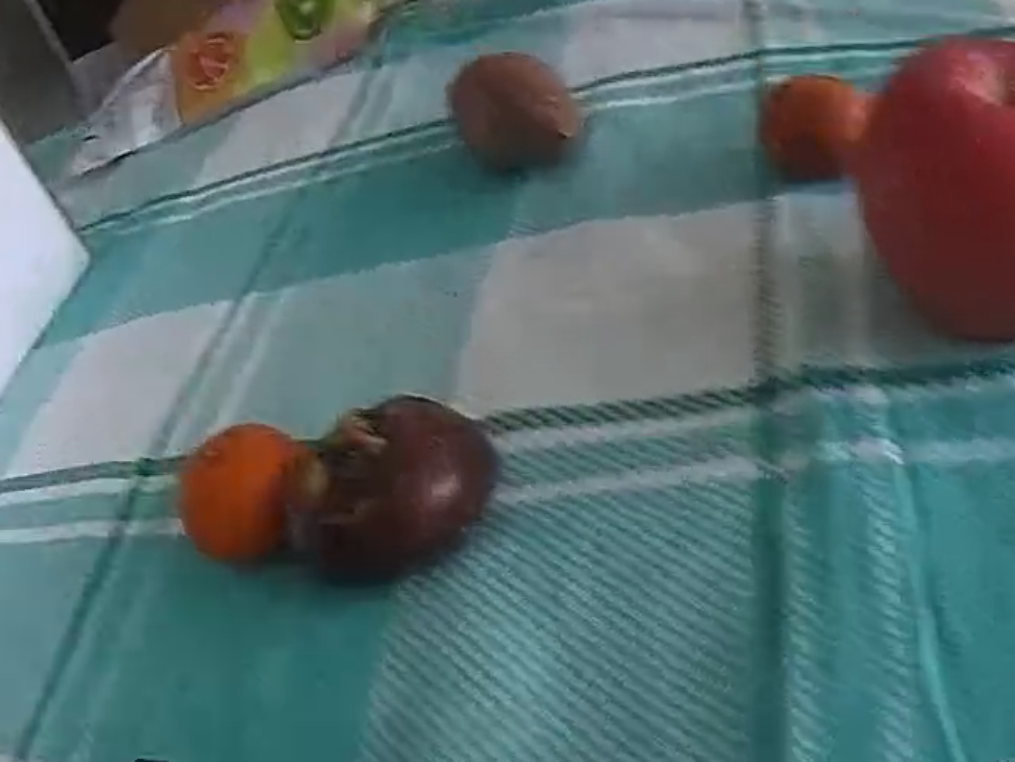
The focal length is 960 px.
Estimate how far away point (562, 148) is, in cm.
28.7
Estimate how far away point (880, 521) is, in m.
0.178
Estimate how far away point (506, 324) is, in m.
0.253
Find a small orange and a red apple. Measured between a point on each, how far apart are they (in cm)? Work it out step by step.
Small orange: at (234, 485), depth ~ 21.1 cm
Red apple: at (1003, 175), depth ~ 16.6 cm
Offset across the image ~ 17.2 cm
Depth offset = 21.1 - 16.6 = 4.5 cm
Distance = sqrt(offset across the image**2 + depth offset**2) = sqrt(17.2**2 + 4.5**2) = 17.8 cm
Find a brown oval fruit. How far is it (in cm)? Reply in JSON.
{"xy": [519, 119], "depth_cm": 28.5}
